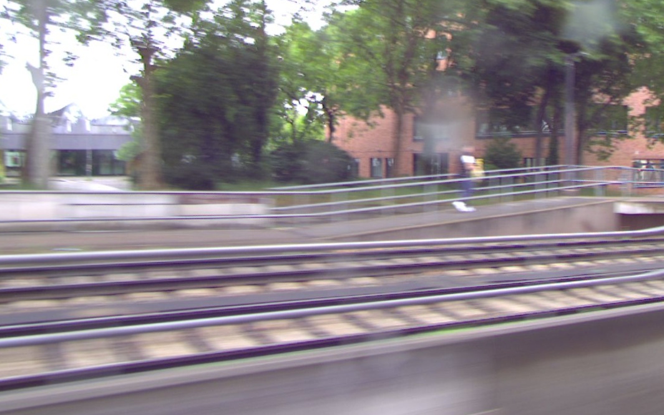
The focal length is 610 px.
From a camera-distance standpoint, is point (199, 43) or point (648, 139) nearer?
point (199, 43)

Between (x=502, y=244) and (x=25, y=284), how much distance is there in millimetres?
9569

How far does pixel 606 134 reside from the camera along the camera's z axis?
1466 inches

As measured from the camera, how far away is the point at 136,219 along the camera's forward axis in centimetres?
1243

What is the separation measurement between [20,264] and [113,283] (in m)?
1.88

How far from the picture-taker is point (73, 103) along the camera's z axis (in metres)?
69.9

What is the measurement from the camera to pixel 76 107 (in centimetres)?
7003

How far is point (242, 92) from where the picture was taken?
2551 centimetres

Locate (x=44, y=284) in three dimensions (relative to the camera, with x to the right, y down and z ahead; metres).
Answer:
(-3.49, 0.90, 7.49)

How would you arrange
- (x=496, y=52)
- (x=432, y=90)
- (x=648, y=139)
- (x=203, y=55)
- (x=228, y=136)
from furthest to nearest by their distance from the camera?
1. (x=648, y=139)
2. (x=432, y=90)
3. (x=228, y=136)
4. (x=203, y=55)
5. (x=496, y=52)

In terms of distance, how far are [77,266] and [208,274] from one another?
206 centimetres

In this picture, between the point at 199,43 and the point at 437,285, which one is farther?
the point at 199,43

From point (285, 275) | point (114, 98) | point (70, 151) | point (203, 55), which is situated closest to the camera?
point (285, 275)

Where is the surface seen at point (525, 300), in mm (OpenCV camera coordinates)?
(2521, 1163, 8084)

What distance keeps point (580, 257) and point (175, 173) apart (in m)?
15.6

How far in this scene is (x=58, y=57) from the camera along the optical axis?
24.1 meters

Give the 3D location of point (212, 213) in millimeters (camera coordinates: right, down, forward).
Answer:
(-2588, 127, 13264)

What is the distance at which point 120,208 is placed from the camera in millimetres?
12280

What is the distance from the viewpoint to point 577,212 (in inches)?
642

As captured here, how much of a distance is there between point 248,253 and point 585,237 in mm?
8734

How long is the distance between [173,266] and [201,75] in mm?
16263

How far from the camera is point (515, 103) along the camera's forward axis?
83.5 ft

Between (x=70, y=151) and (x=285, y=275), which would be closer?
(x=285, y=275)
